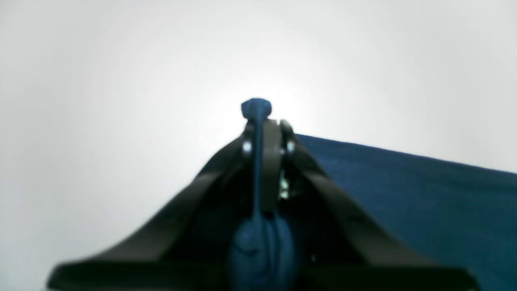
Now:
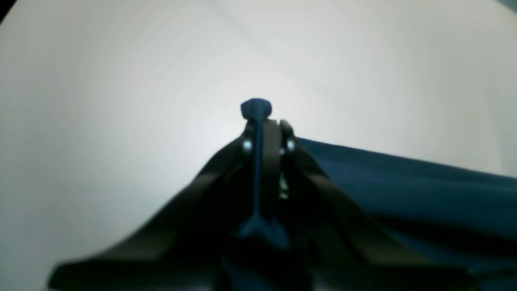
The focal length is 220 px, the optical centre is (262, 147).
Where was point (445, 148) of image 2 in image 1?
out of view
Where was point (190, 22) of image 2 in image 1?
out of view
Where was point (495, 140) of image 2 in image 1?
out of view
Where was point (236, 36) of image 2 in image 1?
out of view
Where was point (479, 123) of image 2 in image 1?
out of view
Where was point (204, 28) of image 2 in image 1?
out of view
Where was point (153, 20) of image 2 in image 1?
out of view
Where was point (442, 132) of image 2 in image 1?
out of view
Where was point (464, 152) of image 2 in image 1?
out of view
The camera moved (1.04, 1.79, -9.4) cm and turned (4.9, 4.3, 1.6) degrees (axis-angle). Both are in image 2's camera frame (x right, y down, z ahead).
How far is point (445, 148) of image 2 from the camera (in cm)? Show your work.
Same point in image 1: out of view, so can't triangulate
Estimated depth ~ 20.0 cm
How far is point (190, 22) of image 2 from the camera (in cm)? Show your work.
Same point in image 1: out of view, so can't triangulate
Estimated depth ~ 23.3 cm
